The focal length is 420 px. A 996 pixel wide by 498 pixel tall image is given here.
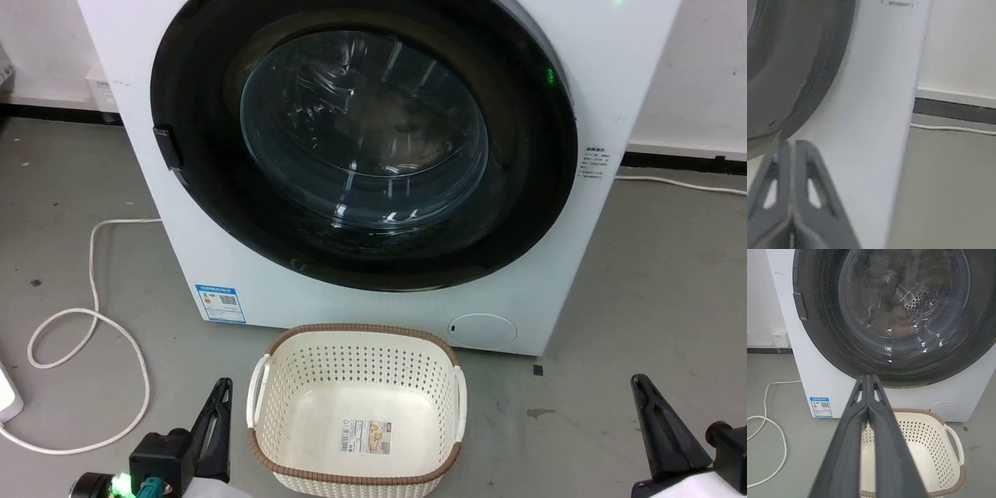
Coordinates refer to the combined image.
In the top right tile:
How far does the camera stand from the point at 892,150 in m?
0.477

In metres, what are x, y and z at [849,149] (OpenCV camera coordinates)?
(-0.026, 0.029, 0.486)

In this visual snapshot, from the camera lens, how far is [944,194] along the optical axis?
34.02 inches

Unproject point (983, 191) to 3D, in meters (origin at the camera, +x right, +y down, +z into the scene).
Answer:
(0.215, 0.133, 0.884)

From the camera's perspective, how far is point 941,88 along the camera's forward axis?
104.7cm

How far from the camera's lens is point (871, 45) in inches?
16.24

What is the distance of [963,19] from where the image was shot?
3.108ft

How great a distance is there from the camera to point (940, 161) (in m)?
0.950

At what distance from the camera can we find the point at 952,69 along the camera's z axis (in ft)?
3.331

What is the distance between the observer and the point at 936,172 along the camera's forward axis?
0.920 m

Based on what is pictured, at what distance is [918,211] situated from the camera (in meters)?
0.820
